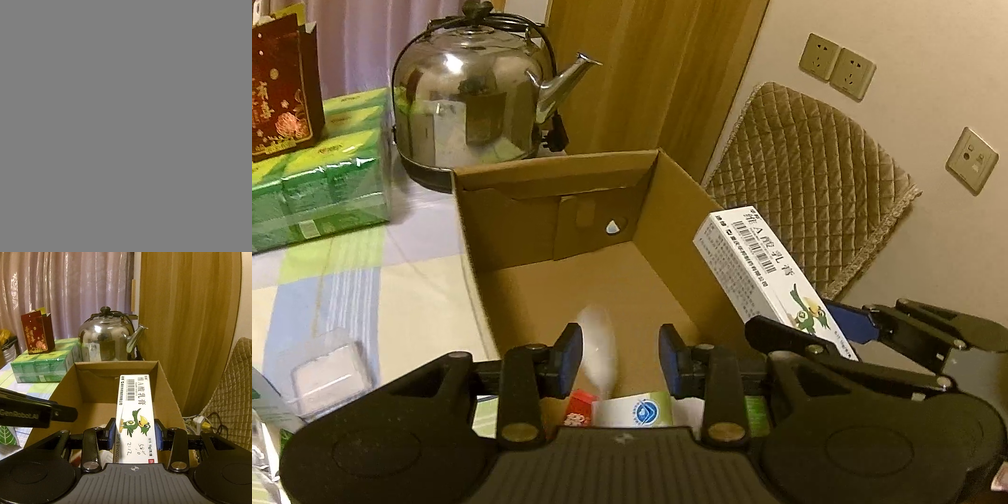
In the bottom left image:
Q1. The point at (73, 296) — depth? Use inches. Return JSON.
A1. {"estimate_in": 50.0}

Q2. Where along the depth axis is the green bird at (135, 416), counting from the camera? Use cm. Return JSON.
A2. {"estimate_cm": 13.4}

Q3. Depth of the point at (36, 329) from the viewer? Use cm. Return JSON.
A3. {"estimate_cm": 46.4}

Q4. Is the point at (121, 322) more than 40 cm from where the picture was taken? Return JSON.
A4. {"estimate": true}

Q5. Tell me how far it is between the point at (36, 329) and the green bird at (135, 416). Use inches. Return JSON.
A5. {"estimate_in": 20.5}

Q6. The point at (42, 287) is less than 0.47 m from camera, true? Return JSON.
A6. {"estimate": false}

